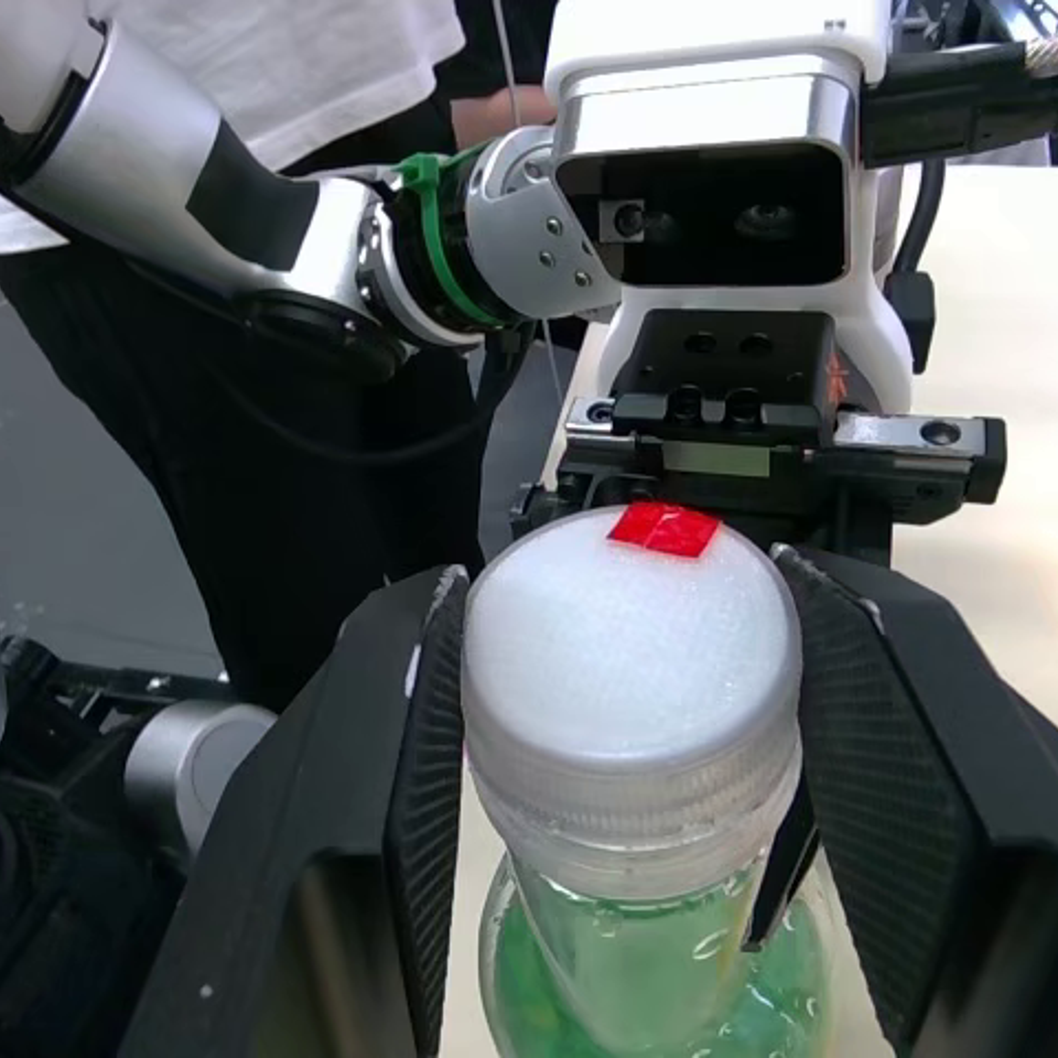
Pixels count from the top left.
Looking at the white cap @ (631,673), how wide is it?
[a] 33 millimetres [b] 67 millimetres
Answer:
[a]
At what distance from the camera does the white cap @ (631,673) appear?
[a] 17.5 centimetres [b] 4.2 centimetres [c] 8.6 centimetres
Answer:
[c]
